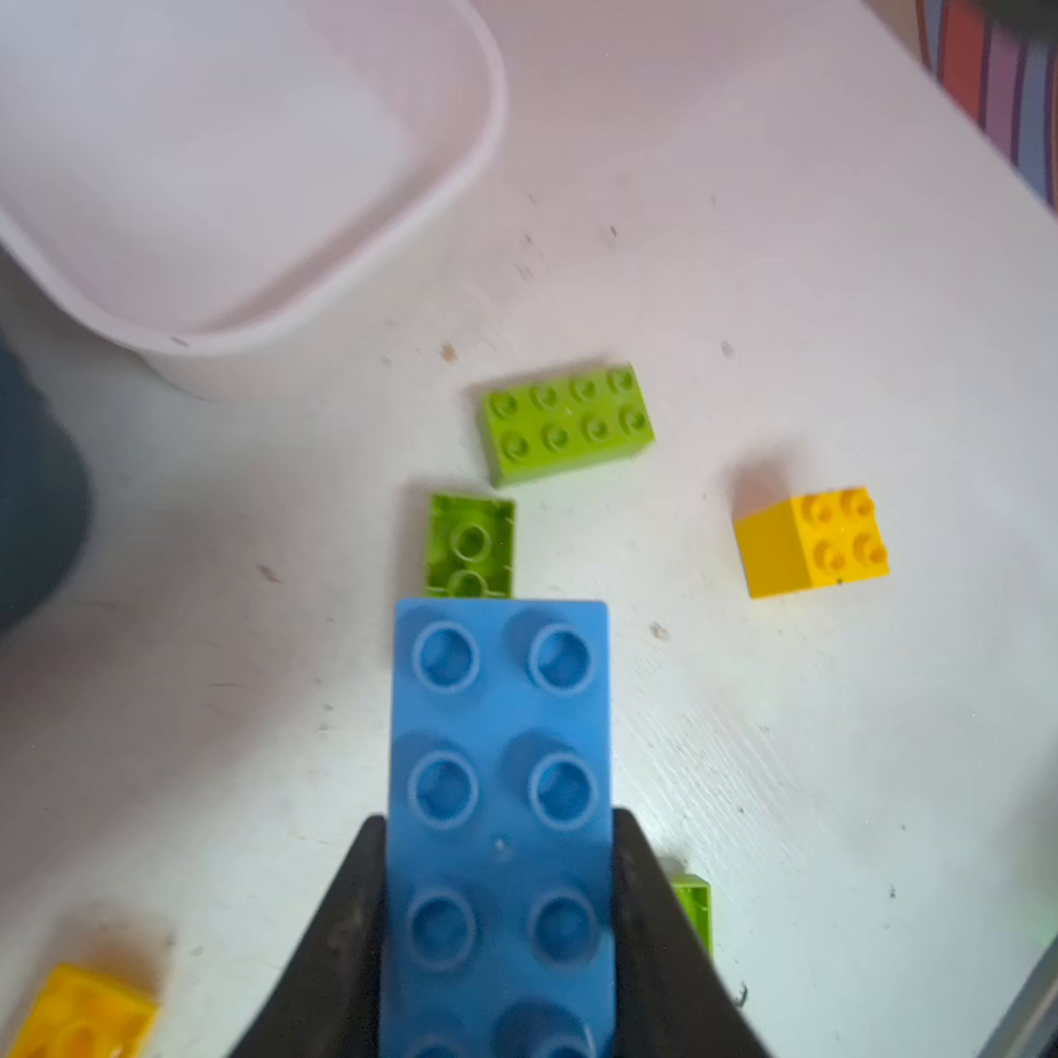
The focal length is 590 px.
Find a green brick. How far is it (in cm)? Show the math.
Pixel: (560, 424)
Edge pixels: (487, 441), (644, 404)
Apparent span = sqrt((644 - 487)^2 + (441 - 404)^2) = 161 px
Real span: about 6.4 cm
Depth = focal length * real span / apparent span = 590 * 6.4 / 161 = 23.5 cm
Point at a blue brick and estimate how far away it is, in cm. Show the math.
Pixel: (502, 949)
Edge pixels: (389, 828), (611, 828)
Apparent span = 611 - 389 = 222 px
Real span: about 3.1 cm
Depth = focal length * real span / apparent span = 590 * 3.1 / 222 = 8.2 cm
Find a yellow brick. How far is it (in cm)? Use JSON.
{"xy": [807, 541], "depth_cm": 21.1}
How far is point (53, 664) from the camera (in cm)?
20.2
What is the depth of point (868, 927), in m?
0.224
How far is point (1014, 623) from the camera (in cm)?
26.2
